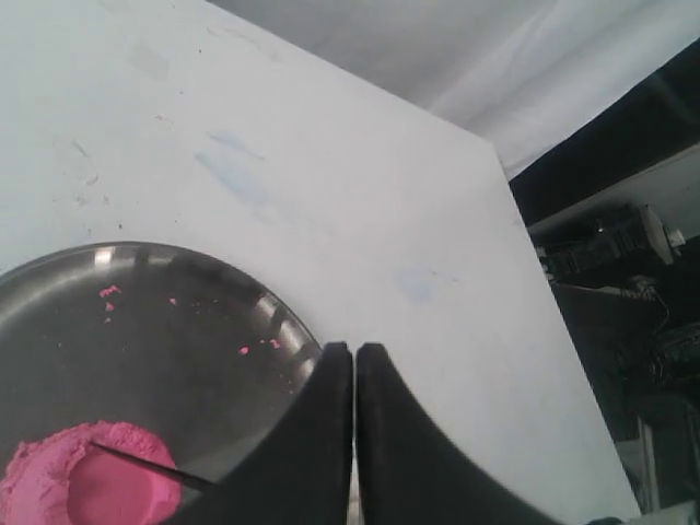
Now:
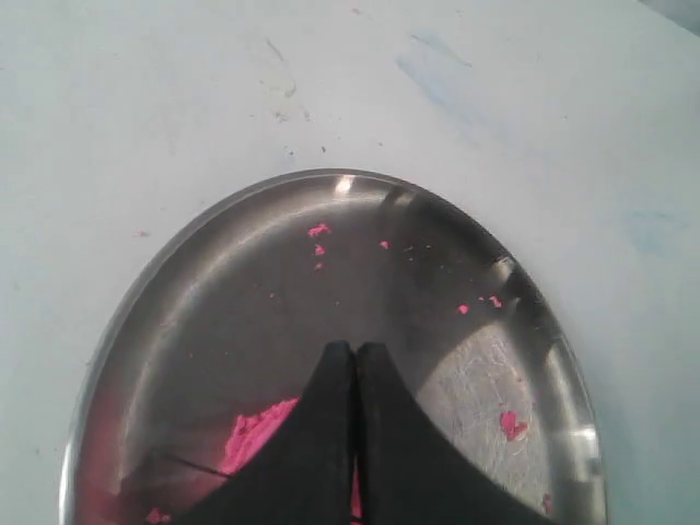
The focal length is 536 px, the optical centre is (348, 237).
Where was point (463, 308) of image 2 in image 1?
[244, 350]
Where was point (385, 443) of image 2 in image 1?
on the gripper
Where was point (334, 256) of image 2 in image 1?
[123, 312]
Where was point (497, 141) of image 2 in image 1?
[286, 218]
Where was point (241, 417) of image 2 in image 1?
[22, 443]
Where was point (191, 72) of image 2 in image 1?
out of view
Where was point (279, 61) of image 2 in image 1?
[83, 157]
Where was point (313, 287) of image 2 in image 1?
[101, 337]
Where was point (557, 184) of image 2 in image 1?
[339, 250]
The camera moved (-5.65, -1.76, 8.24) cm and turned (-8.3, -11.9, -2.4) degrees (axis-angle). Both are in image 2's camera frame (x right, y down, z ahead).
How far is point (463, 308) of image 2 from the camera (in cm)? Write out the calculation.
Same point in image 1: (244, 350)
Lens distortion: small
Without the rotation = (244, 350) rotated by (8.3, 11.9, 2.4) degrees = (355, 267)
Shift in x = 355 − 463 = -108 px
Pixels from centre = 355 − 348 = 7 px
Depth = (focal length × move right − pixels from centre × move ahead) / shift = (536 × (-5.65) − 7 × 8.24) / (-108) = (-3028.4 − 57.68) / (-108) = -3086.08 / (-108) = 28.6 cm
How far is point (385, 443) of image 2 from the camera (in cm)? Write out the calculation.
Same point in image 1: it moves with the camera, so can't triangulate
Estimated depth ≈ 7.7 cm
